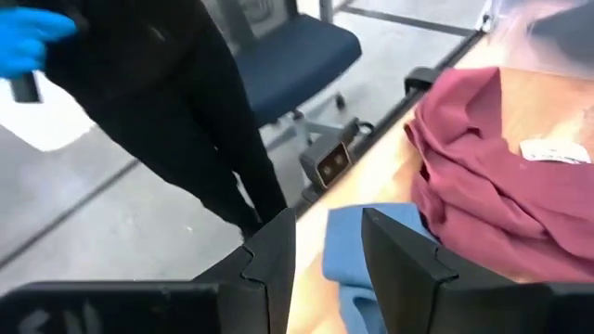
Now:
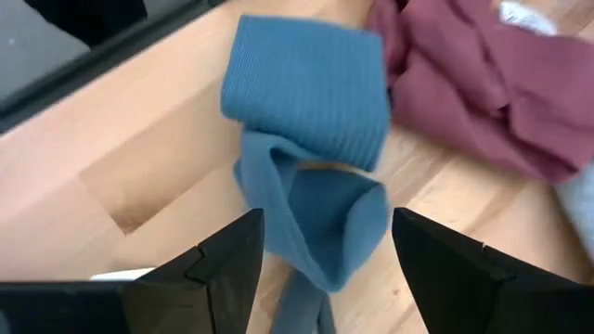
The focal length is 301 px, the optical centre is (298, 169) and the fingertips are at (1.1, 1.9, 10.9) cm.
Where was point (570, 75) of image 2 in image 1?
out of view
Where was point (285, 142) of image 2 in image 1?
[364, 291]
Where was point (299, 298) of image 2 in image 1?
out of view
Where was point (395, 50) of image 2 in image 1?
[434, 208]
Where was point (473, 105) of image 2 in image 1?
[514, 234]
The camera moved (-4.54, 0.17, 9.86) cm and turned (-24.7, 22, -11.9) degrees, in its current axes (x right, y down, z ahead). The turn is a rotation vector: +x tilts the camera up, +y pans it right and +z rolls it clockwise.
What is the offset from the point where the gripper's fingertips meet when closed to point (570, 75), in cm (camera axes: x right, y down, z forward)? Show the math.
Same point in image 1: out of view, so can't triangulate
Estimated depth ≈ 18.9 cm
Right of the camera ≈ 17.4 cm
Down from the camera ≈ -6.0 cm
Offset = (right, down, depth) - fingertips = (17.4, -6.0, 18.9) - (1.1, 1.9, 10.9) = (16.3, -7.9, 8.0) cm
Between the fingers? no
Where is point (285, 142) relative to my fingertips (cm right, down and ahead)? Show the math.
Same point in image 1: (364, 291)
Lens distortion: small
Without the rotation = (364, 291) rotated by (24.7, -22, 11.9) degrees = (234, 153)
Disparity in x = 234 - 285 = -51 px
Pixels from centre = 234 - 298 = -64 px
Depth = (focal length · move right - pixels from centre · move ahead) / disparity = (301 · (-4.54) - (-64) · 9.86) / (-51) = (-1366.54 - (-631.04)) / (-51) = -735.5 / (-51) = 14.4 cm
Right of the camera = (x - centre x) · depth / focal length = (285 - 298) · 14.4 / 301 = -0.6 cm
Down from the camera = (y - centre y) · depth / focal length = (142 - 169) · 14.4 / 301 = -1.3 cm
Offset = (right, down, depth) - fingertips = (-0.6, -1.3, 14.4) - (1.1, 1.9, 10.9) = (-1.7, -3.2, 3.5) cm
Between the fingers? no
